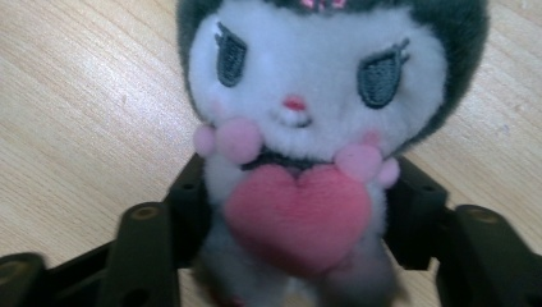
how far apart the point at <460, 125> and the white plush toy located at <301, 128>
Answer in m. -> ~0.076 m.
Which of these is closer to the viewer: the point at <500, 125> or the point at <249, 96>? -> The point at <249, 96>.
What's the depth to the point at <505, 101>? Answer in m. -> ~0.100 m.
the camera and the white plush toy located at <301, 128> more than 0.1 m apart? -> No.
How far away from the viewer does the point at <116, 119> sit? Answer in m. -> ~0.108 m.
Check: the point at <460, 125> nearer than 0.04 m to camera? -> No.
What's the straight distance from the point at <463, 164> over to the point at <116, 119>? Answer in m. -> ~0.134 m.
